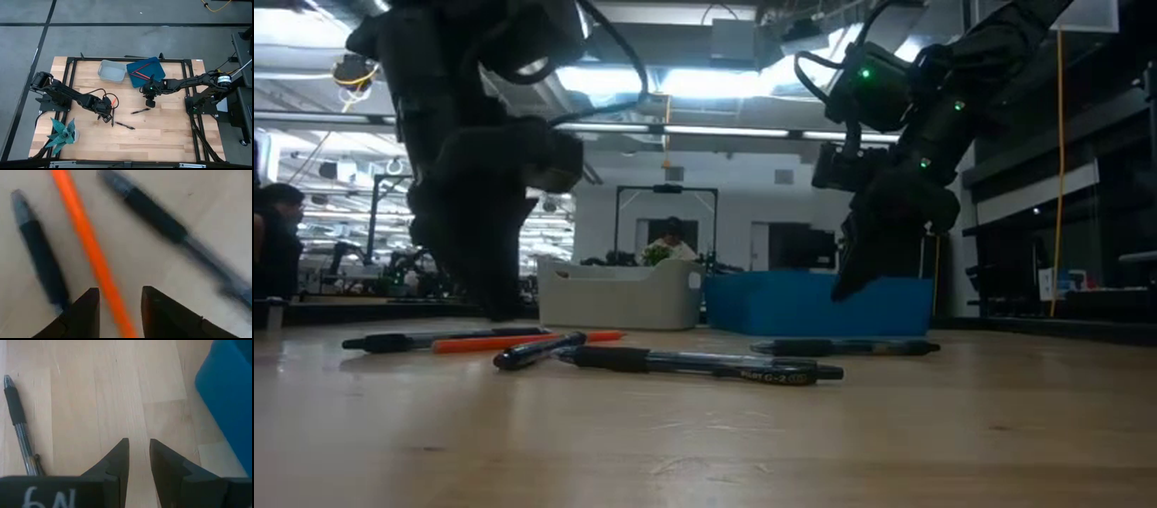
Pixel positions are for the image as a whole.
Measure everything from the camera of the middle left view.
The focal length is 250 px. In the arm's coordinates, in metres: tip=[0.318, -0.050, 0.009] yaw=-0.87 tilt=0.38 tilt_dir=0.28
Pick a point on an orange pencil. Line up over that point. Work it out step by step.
Orange pencil: pixel (82, 238)
Spot straight below the gripper: (106, 293)
Error right in the picture ≈ -0.012 m
Error up in the picture ≈ 0.027 m
Picture right, in the arm's axes = (cos(yaw), sin(yaw)) = (cos(-0.87), sin(-0.87)) = (0.645, -0.764)
Picture up, in the arm's axes = (-sin(yaw), cos(yaw)) = (0.764, 0.645)
Move = error right · picture right + error up · picture up = -0.012 · (0.645, -0.764) + 0.027 · (0.764, 0.645) = (0.013, 0.027) m
Target = tip + move = (0.318, -0.050) + (0.013, 0.027) = (0.331, -0.023) m
Length of the move = √(0.013² + 0.027²) = 0.030 m
Lined up to begin with (within 0.02 m)? 0.030 ≥ 0.02, so no
